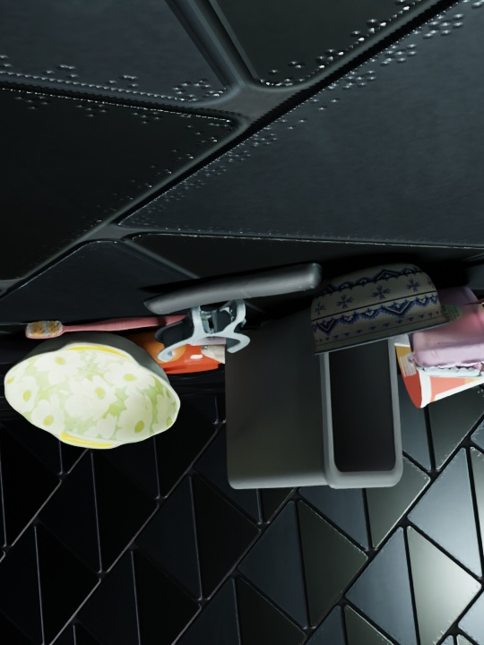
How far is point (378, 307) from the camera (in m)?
0.659
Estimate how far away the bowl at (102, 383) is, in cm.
91.8
